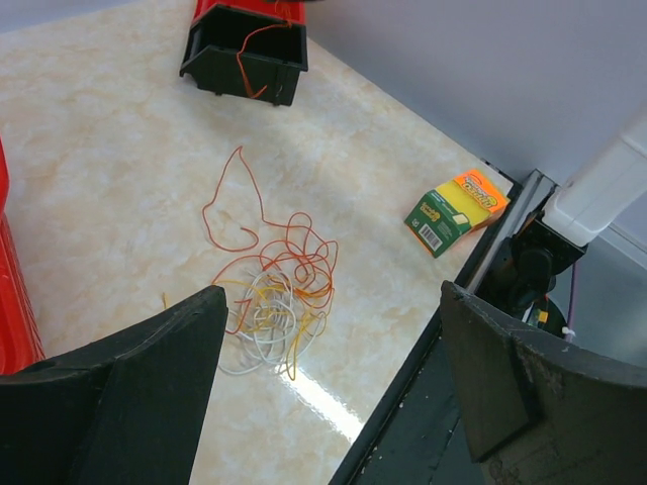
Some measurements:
I need to center on the green box at (432, 221). Shift left or right? Reply in plain English.
With the gripper as reference, the green box at (432, 221) sits to the right.
I need to center on the red basket at (21, 349). Shift left or right? Reply in plain English.
With the gripper as reference, the red basket at (21, 349) sits to the left.
Along the approach direction, how far must the gripper still advance to reach the green box at (432, 221)? Reply in plain English.
Depth-wise, along the approach, the green box at (432, 221) lies in front of the fingers by 28.1 centimetres.
Compute the depth of the red basket at (21, 349) in camera coordinates. Reply in plain English.
Relative to the camera, the red basket at (21, 349) sits at a depth of 14.5 centimetres.
